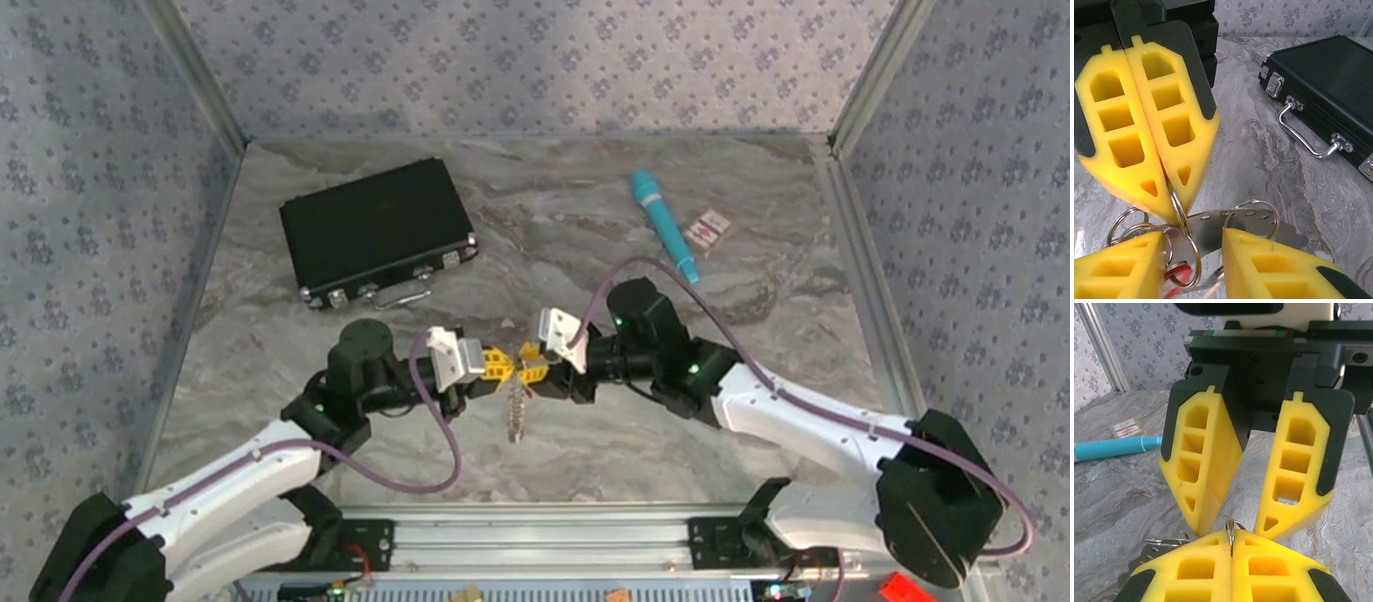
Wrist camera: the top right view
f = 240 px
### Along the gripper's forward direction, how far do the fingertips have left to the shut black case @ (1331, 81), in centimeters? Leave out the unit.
31.4

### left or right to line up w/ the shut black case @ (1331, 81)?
right

